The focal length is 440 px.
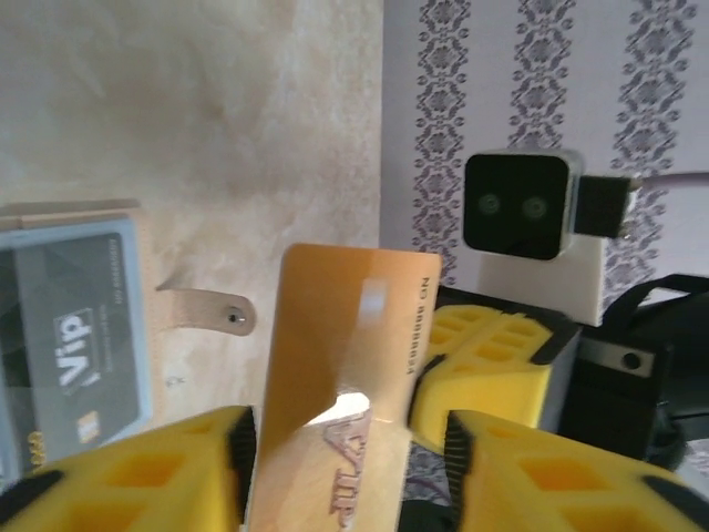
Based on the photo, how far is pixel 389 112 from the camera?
25.75 inches

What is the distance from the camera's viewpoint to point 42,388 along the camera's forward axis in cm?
15.2

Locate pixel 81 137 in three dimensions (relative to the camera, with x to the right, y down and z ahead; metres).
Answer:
(-0.104, -0.052, 0.169)

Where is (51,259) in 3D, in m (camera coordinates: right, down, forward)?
(-0.104, -0.003, 0.152)

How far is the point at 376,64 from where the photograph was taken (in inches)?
21.76

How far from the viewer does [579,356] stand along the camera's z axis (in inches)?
6.69

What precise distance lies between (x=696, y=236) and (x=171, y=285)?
63.7cm

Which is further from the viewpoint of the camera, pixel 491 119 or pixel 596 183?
pixel 491 119

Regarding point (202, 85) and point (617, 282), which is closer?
point (202, 85)

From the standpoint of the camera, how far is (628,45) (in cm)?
54.6

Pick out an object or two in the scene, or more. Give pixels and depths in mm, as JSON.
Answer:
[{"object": "dark card", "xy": [83, 333], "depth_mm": 167}, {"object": "orange-yellow card", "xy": [355, 320], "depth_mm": 97}]

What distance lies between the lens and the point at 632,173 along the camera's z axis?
0.57m

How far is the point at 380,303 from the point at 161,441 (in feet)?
0.17

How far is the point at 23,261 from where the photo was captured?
0.14 m

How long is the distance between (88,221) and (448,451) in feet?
0.52

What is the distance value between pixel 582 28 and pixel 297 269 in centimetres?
64.2

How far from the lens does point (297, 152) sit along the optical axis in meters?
0.35
